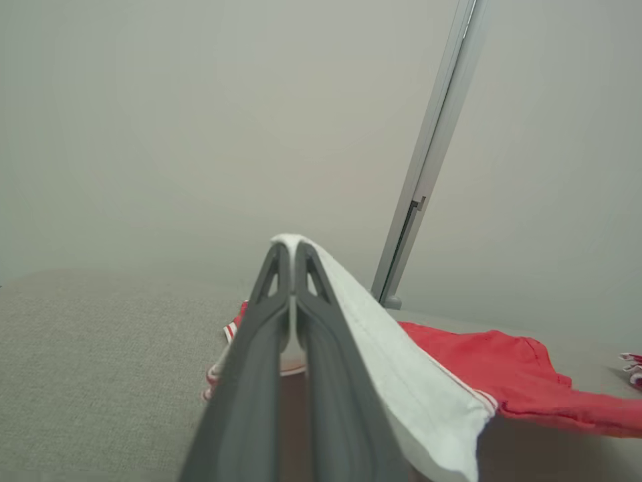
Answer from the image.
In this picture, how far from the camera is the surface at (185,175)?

Roughly 27.7 in

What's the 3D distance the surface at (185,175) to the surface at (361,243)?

Roughly 17.1 in

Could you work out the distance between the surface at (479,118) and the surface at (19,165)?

Roughly 40.3 in

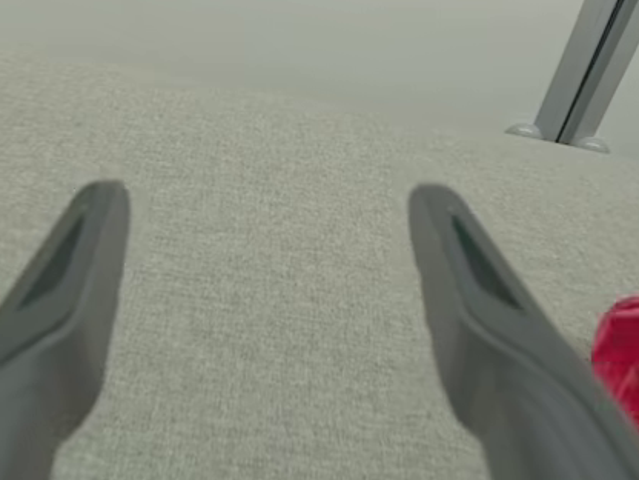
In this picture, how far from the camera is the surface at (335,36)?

Roughly 27.8 in

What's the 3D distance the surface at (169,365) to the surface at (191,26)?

Roughly 20.9 in

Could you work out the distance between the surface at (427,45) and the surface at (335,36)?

Roughly 3.5 in

